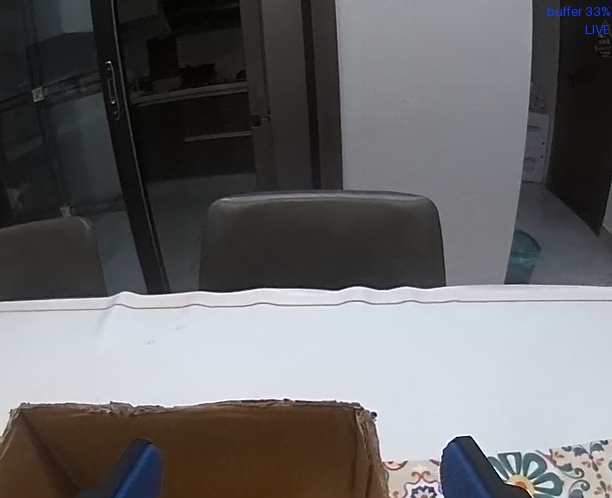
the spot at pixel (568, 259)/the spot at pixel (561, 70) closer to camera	The spot at pixel (568, 259).
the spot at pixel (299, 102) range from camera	1.5 m.
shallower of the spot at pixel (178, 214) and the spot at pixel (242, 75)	The spot at pixel (178, 214).
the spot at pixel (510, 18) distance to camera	1.1 m.
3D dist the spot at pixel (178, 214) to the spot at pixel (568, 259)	2.5 m.
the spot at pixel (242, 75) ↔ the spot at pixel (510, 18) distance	2.6 m.
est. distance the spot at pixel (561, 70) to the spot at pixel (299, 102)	2.7 m.
